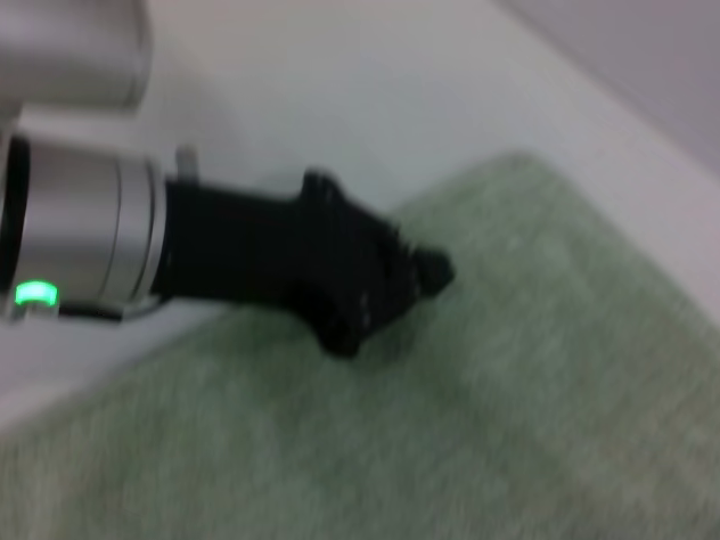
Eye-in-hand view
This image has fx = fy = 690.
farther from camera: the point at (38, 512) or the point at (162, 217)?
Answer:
the point at (38, 512)
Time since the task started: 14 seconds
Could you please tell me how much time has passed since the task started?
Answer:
14 seconds
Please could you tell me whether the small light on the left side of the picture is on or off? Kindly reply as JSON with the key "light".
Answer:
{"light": "on"}
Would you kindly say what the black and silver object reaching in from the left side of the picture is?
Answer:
A robot arm with a gripper
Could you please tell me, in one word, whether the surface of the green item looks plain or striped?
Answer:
Plain
